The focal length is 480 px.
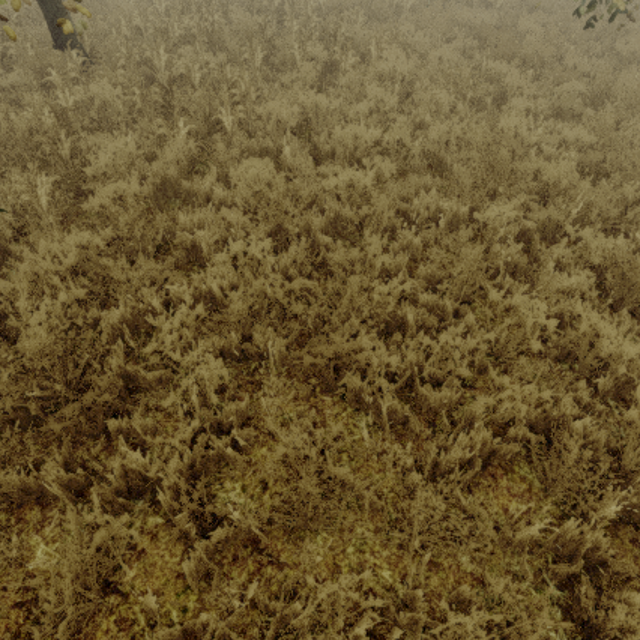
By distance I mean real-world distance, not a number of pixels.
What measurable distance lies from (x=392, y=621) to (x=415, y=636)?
5.5 inches

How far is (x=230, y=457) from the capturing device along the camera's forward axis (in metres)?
3.33

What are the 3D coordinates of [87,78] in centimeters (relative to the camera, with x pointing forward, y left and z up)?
(724, 347, 365)

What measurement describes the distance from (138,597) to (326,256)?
3.08m

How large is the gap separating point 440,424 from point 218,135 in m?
4.64

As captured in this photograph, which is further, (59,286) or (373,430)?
(59,286)

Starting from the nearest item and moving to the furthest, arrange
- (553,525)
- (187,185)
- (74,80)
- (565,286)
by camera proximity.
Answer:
(553,525) < (565,286) < (187,185) < (74,80)

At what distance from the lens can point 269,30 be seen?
8379mm

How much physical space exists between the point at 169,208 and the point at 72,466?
3056mm

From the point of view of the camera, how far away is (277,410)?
377 cm

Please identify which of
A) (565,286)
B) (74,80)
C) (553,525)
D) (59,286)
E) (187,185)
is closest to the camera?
(553,525)

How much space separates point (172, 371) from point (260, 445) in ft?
3.30

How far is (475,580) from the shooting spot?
9.76 ft

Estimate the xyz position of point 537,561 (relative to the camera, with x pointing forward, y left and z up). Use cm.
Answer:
(304, -137, -150)

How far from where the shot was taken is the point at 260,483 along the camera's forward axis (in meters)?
3.39

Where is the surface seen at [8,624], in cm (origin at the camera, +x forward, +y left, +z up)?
(287, 169, -165)

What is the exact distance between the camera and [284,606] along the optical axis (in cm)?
277

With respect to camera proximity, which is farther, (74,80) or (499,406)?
(74,80)

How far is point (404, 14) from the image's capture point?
10298 mm

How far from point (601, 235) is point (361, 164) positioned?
2947mm

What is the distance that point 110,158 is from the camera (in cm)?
522

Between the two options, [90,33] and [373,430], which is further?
[90,33]

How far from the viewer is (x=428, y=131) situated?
6.47 m
